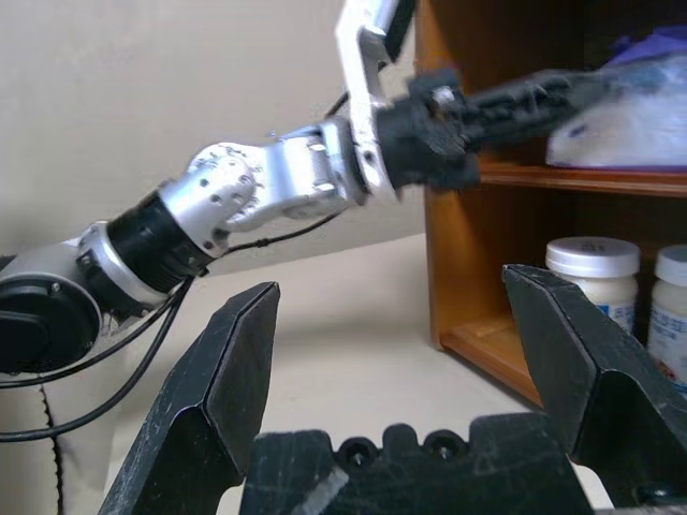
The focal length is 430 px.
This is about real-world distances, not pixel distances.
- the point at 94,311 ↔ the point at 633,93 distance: 31.2 cm.
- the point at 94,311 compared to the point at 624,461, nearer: The point at 624,461.
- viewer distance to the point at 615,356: 6.8 cm.
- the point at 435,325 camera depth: 36.9 cm.
